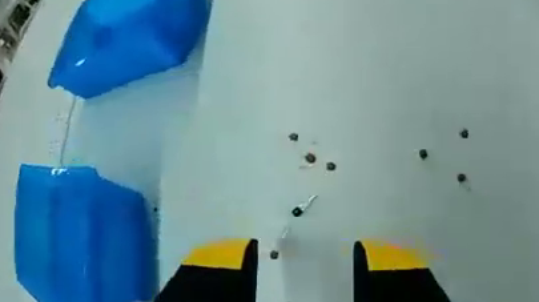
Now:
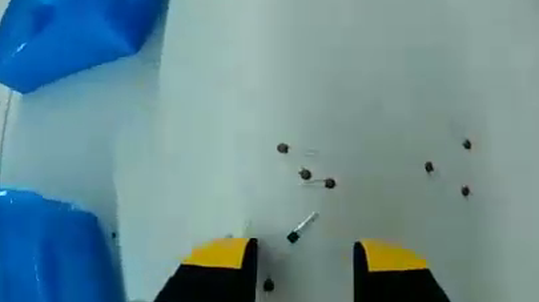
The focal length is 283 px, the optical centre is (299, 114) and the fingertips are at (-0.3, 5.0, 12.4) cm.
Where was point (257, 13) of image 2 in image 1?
[280, 28]
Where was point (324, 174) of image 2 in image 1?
[326, 159]
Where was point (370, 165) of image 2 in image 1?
[369, 152]
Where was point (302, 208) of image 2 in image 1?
[306, 189]
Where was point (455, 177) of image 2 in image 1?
[452, 165]
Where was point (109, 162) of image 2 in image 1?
[157, 154]
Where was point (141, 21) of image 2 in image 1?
[186, 38]
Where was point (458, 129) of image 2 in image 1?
[456, 121]
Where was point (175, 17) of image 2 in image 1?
[213, 35]
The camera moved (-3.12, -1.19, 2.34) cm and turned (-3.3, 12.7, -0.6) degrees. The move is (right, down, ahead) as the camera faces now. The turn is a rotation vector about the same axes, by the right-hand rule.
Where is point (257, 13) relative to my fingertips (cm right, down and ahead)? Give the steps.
Match in image 1: (280, 28)
Lens distortion: small
Corrected for the turn = (280, 28) rotated by (3.3, -12.7, 0.6) degrees = (215, 5)
Parallax in x = 215 - 257 = -42 px
Pixels from centre = 215 - 299 = -84 px
Depth = (focal length * move right - pixels from centre * move ahead) / parallax = (283 * (-3.12) - (-84) * 2.34) / (-42) = (-882.96 - (-196.56)) / (-42) = -686.4 / (-42) = 16.3 cm
Right of the camera ~ -2.5 cm
Down from the camera ~ -6.1 cm
Offset = (right, down, depth) - fingertips = (-2.5, -6.1, 16.3) - (-0.3, 5.0, 12.4) = (-2.2, -11.1, 3.9) cm
Between the fingers? no
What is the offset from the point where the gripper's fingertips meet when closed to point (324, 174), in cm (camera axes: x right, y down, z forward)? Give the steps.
Match in image 1: (326, 159)
Lens distortion: small
Corrected for the turn = (326, 159) rotated by (3.3, -12.7, 0.6) degrees = (263, 142)
Parallax in x = 263 - 324 = -61 px
Pixels from centre = 263 - 299 = -36 px
Depth = (focal length * move right - pixels from centre * move ahead) / parallax = (283 * (-3.12) - (-36) * 2.34) / (-61) = (-882.96 - (-84.24)) / (-61) = -798.72 / (-61) = 13.1 cm
Right of the camera = (x - centre x) * depth / focal length = (324 - 299) * 13.1 / 283 = 1.2 cm
Down from the camera = (y - centre y) * depth / focal length = (174 - 114) * 13.1 / 283 = 2.8 cm
Offset = (right, down, depth) - fingertips = (1.2, 2.8, 13.1) - (-0.3, 5.0, 12.4) = (1.5, -2.2, 0.7) cm
Between the fingers? no
